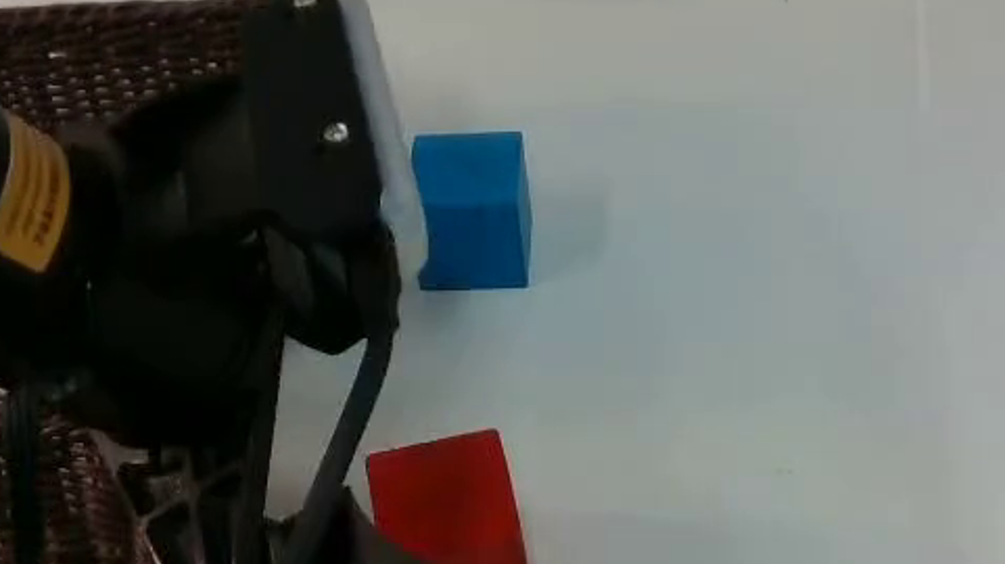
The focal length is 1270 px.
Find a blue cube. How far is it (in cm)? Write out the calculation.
Pixel: (471, 212)
Opposite edges: (469, 134), (477, 289)
Size in pixels = √((477 - 469)² + (289 - 134)²) = 155 px
Real size ≈ 6.7 cm
Distance from the camera = focal length × real size / size in pixels = 1270 × 6.7 / 155 = 54.9 cm
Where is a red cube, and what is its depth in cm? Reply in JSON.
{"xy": [450, 527], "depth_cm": 42.6}
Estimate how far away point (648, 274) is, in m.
0.572
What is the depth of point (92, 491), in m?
0.452
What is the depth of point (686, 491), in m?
0.490
